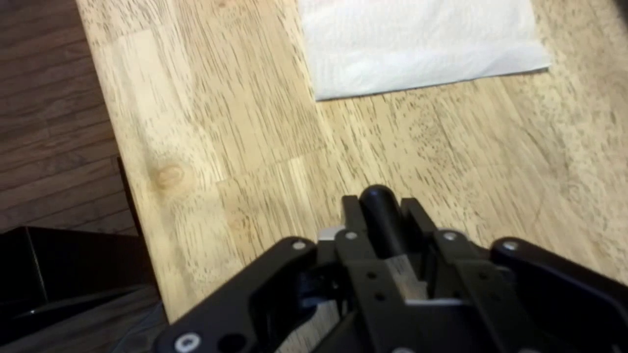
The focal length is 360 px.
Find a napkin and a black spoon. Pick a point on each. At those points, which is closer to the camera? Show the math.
Napkin: pixel (422, 54), depth ≈ 20.9 cm
Black spoon: pixel (382, 215), depth ≈ 15.4 cm
Compare the depths: 15.4 < 20.9
Closer: black spoon
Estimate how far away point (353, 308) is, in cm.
9.2
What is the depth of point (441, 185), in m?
0.20
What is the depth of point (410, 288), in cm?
18.5
